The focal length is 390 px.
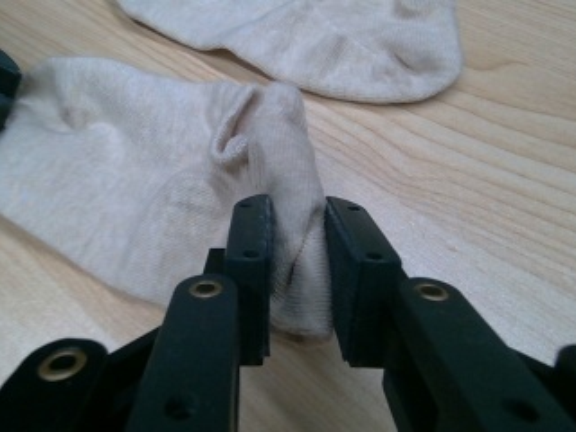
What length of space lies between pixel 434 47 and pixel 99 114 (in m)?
0.128

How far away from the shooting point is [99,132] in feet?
0.454

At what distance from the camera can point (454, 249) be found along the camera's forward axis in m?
0.124

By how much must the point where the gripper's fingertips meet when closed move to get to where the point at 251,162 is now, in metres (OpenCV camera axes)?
(-0.013, -0.022, 0.003)

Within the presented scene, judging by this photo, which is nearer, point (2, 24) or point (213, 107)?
point (213, 107)

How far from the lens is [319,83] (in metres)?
0.153

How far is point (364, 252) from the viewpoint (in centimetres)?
7.5

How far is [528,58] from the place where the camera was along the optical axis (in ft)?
0.531

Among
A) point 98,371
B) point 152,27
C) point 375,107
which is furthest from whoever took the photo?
point 152,27

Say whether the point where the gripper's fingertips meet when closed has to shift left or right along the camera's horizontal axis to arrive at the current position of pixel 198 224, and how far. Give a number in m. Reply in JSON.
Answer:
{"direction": "left", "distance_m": 0.027}

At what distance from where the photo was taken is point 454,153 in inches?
5.54

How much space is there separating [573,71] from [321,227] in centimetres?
13.3

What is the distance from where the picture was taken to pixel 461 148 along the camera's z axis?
14.2 centimetres

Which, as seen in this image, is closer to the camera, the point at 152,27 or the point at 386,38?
the point at 386,38

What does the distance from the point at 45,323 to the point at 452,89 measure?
16.6 cm

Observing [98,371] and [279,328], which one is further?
[279,328]

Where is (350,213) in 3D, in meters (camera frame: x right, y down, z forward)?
(0.014, -0.001, 0.092)

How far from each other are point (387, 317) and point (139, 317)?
6.8 cm

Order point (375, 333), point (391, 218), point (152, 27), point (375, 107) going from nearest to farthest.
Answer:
point (375, 333)
point (391, 218)
point (375, 107)
point (152, 27)

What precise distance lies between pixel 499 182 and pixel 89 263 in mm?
134

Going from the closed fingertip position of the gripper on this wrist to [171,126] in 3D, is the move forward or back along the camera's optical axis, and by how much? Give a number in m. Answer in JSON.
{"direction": "forward", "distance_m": 0.019}

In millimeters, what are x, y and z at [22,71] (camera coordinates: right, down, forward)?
(-122, -67, 171)

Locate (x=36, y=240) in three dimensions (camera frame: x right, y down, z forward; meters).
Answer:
(-0.082, 0.008, 0.123)

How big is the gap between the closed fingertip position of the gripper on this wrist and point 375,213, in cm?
3.3

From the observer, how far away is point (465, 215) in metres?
0.129

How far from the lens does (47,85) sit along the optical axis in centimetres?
14.4

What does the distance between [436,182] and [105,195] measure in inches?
4.30
